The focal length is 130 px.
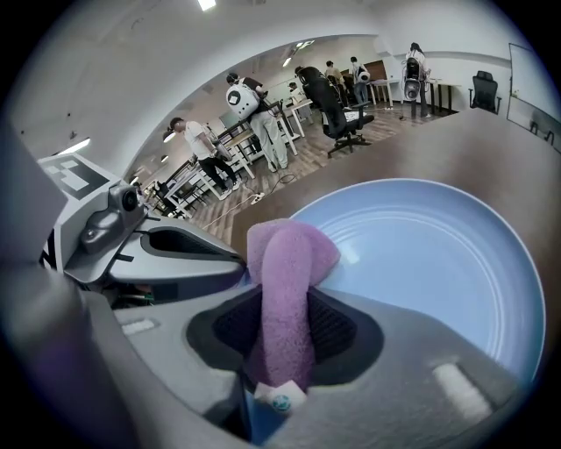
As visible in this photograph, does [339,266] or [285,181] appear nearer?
[339,266]

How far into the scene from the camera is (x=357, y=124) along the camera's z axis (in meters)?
1.219

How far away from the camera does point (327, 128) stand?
1.407 m

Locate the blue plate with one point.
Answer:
(438,264)

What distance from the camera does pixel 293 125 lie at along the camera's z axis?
3.337 meters

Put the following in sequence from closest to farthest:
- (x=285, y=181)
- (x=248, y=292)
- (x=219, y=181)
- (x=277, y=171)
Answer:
1. (x=248, y=292)
2. (x=285, y=181)
3. (x=277, y=171)
4. (x=219, y=181)

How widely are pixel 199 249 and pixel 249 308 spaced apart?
0.073 metres

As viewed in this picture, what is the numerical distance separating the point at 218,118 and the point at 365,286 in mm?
5571

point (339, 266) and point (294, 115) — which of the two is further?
point (294, 115)

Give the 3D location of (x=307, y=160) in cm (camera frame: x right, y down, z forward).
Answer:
(38.4, -96.9, 200.2)

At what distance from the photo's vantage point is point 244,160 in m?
3.090

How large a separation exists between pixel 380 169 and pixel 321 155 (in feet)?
6.734

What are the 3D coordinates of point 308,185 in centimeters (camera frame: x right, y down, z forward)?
(4.7, -6.5, 23.4)

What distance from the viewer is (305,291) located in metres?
0.086

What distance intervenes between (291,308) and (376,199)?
13.1 centimetres

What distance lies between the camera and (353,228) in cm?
13.3

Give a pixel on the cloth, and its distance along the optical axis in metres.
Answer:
[285,290], 0.083 metres

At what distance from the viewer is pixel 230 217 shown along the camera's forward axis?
193.9cm

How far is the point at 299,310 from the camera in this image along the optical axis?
78mm
